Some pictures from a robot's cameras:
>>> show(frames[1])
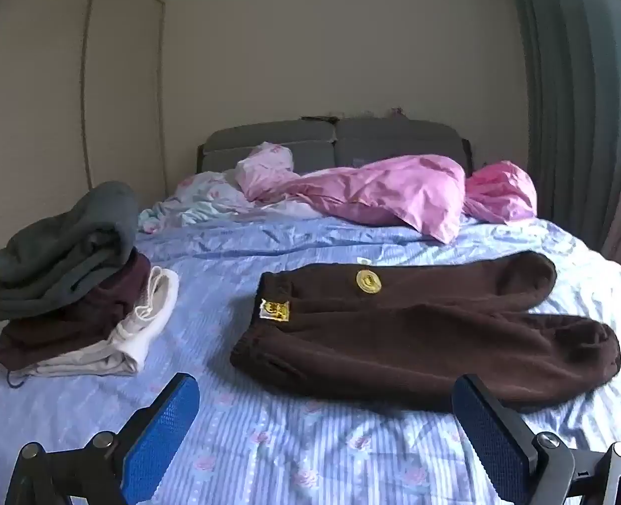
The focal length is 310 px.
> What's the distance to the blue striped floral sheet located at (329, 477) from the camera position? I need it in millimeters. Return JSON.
{"estimate_mm": 220}
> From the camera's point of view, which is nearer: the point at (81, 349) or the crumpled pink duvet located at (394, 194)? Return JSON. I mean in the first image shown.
{"estimate": "point at (81, 349)"}
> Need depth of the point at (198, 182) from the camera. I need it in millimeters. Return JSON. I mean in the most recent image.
{"estimate_mm": 1265}
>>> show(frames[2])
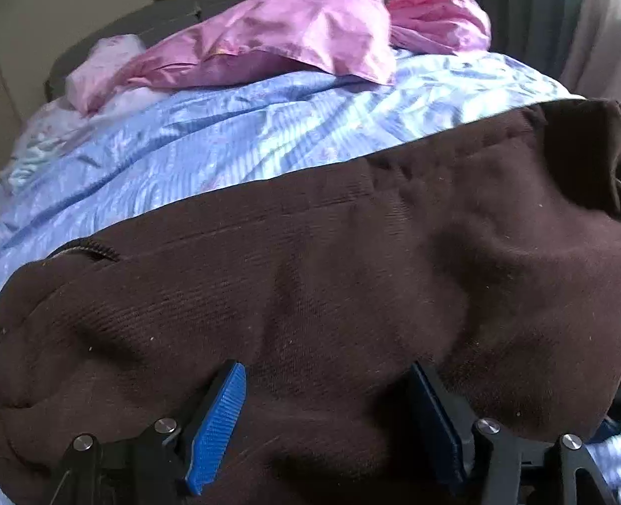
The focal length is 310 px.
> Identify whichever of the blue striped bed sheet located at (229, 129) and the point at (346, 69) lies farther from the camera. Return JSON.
{"estimate": "point at (346, 69)"}
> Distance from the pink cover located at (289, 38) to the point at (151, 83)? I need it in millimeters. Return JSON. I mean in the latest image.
{"estimate_mm": 250}
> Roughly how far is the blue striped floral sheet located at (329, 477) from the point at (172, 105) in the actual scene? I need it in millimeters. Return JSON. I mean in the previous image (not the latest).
{"estimate_mm": 2593}
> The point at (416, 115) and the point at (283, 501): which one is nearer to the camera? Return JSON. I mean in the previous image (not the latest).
{"estimate": "point at (283, 501)"}
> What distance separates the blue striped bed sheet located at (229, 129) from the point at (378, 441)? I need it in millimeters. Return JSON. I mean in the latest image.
{"estimate_mm": 320}
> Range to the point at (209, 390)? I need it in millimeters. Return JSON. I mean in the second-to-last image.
{"estimate_mm": 322}
